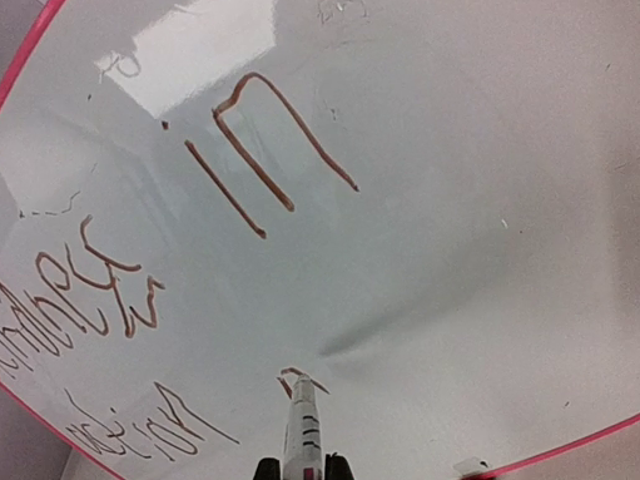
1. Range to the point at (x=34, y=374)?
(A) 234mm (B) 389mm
(A) 234mm
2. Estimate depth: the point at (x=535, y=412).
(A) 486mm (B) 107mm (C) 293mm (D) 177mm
(D) 177mm
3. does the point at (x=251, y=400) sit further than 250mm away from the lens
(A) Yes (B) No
(B) No
